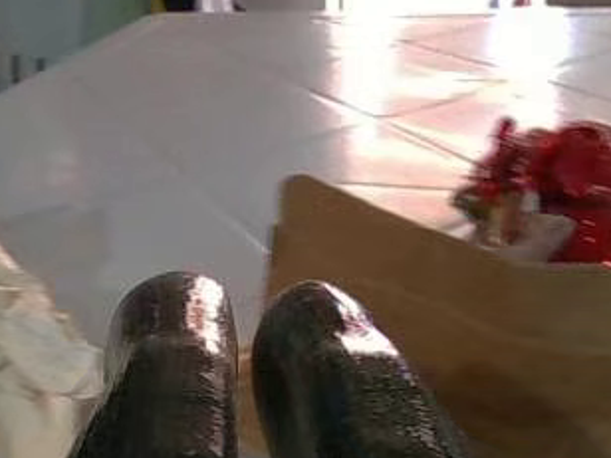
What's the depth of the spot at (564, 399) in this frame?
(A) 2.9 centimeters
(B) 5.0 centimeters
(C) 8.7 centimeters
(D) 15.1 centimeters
(D)
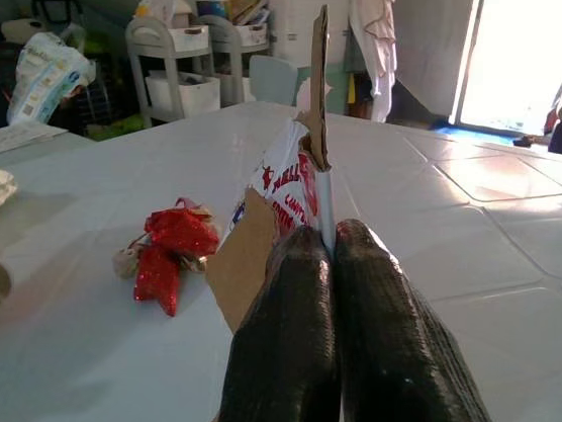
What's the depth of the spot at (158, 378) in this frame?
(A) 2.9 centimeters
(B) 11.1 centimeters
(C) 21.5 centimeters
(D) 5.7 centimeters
(C)
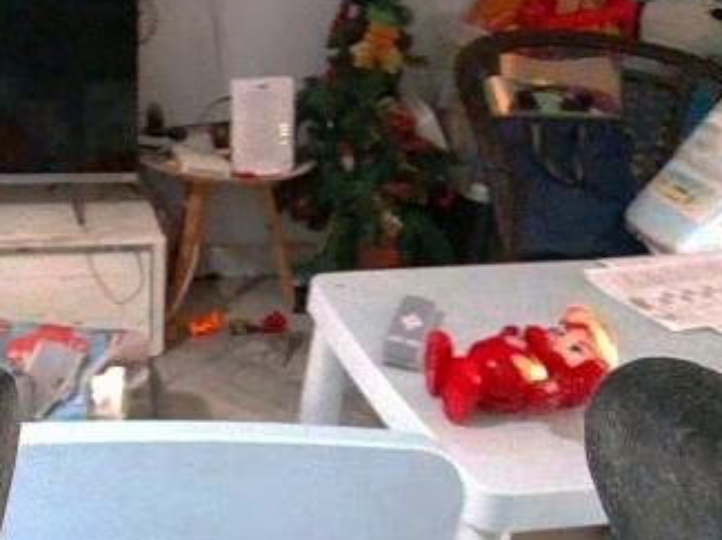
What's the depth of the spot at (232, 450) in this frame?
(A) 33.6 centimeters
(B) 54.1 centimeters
(B)
